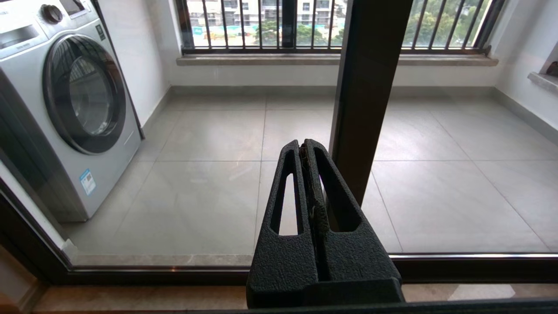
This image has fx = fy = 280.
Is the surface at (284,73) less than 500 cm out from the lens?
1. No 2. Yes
2.
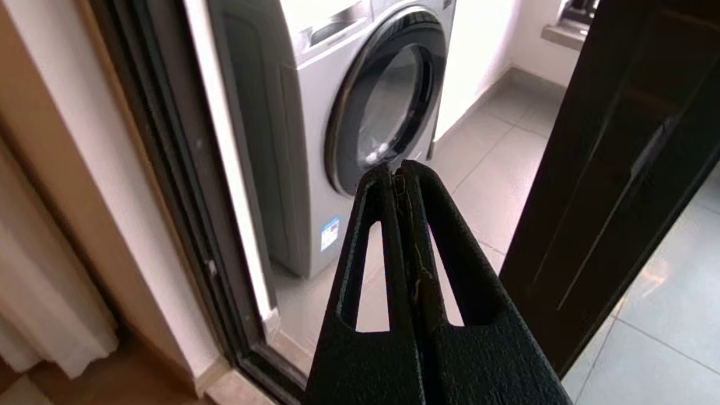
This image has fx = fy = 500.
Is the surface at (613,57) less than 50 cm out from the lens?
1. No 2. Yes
2.
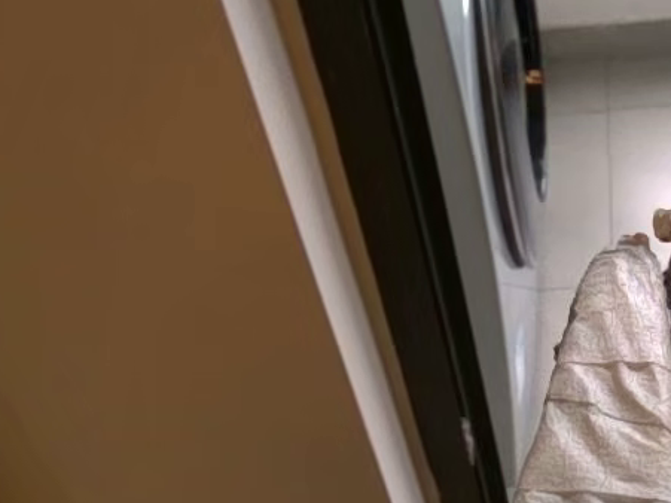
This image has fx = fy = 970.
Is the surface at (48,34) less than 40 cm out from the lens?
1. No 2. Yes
1.
